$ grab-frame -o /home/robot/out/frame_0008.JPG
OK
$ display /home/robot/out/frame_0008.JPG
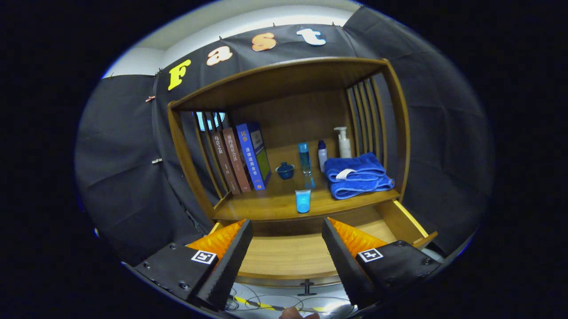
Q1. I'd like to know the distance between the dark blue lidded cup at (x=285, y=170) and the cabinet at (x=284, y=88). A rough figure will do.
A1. 321 millimeters

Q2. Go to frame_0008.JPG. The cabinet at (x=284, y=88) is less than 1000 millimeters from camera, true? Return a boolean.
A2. true

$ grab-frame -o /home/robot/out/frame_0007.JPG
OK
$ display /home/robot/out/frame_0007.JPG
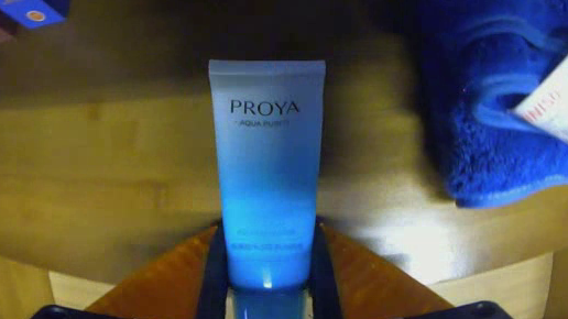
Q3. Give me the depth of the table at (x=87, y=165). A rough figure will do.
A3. 173 millimeters

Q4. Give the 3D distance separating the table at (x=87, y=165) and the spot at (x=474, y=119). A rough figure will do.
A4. 182 millimeters

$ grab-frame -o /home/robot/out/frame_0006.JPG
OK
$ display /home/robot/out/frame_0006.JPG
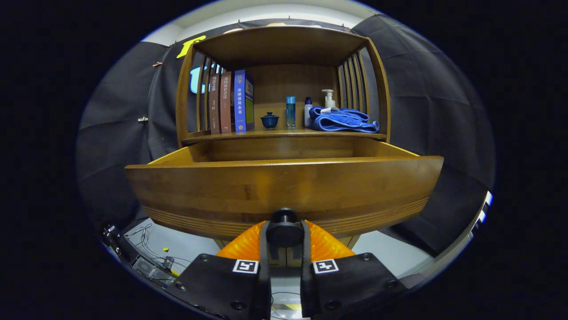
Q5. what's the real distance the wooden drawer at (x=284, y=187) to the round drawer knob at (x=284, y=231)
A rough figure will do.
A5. 48 millimeters

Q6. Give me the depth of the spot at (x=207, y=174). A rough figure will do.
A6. 130 millimeters

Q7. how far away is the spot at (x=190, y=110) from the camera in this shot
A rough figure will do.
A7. 798 millimeters

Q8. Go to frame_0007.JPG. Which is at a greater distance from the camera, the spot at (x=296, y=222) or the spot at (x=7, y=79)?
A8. the spot at (x=7, y=79)

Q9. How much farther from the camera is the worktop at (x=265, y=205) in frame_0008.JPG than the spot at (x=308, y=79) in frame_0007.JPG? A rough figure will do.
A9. 284 millimeters

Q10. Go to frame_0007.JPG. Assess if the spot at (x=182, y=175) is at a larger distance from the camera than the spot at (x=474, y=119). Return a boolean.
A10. true

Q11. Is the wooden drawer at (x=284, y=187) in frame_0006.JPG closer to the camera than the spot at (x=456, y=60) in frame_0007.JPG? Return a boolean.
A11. false

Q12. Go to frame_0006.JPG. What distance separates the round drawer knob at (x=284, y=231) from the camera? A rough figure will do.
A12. 111 millimeters

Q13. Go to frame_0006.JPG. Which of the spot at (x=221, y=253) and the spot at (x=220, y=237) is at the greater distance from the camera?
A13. the spot at (x=220, y=237)

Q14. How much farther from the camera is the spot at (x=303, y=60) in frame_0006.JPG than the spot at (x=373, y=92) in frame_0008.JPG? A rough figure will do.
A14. 170 millimeters

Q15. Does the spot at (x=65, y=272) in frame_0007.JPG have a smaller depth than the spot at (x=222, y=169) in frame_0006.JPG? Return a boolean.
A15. false

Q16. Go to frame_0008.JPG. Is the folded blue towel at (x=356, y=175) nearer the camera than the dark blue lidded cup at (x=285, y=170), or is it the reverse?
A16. the folded blue towel

